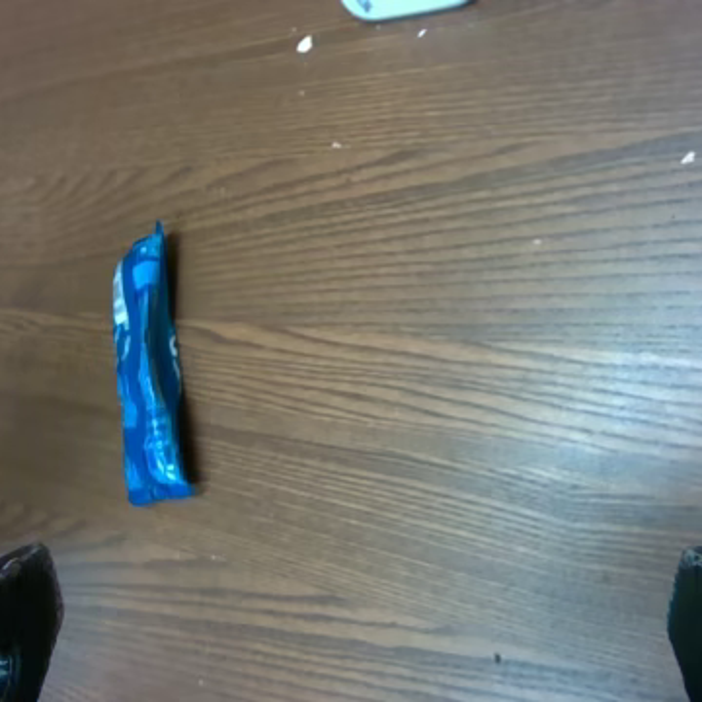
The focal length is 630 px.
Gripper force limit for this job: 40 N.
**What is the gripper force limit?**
The gripper force limit is 40 N.

**The packet at <149, 371>: how far in front of the fingers, along the direction the hand points? Measure in mm. Roughly is fine. Format: JSON**
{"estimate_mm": 314}

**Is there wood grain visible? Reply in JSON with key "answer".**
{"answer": "yes"}

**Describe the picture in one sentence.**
A shiny blue packet lies on a brown wooden surface with a few small white bits, part of a white object at the top edge, and dark gripper tips in the lower corners.

**Does reaching the packet at <149, 371> mean moving the hand left or right? Format: JSON**
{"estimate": "left"}

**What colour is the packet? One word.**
Blue

